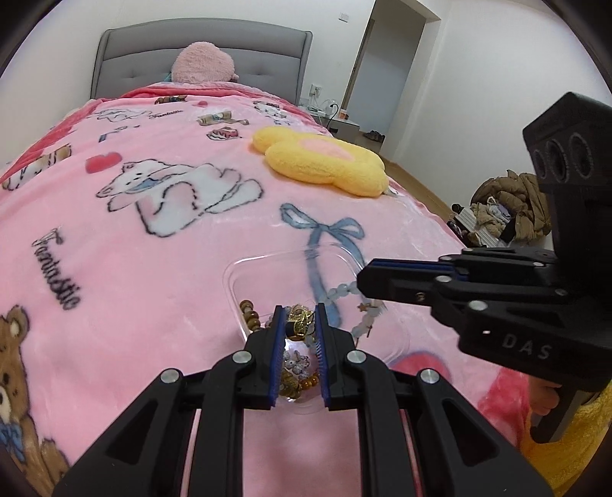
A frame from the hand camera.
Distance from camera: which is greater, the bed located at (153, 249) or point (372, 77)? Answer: Point (372, 77).
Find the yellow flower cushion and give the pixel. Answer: (325, 159)
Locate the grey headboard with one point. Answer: (264, 57)
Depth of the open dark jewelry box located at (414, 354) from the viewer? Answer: No open dark jewelry box in view.
